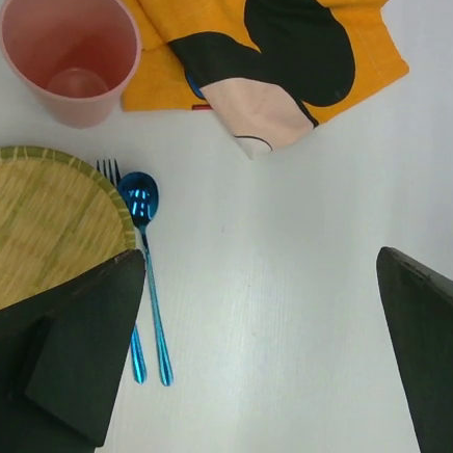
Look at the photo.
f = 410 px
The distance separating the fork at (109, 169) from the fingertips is 28.4 cm.
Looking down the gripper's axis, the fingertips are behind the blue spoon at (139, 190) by 17.0 cm.
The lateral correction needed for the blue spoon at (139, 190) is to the left.
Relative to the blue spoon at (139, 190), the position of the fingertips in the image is lower.
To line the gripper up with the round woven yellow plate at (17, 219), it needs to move 21.1 cm left.
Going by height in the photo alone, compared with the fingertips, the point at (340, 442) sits lower.
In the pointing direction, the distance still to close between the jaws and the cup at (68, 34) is 23.4 cm.
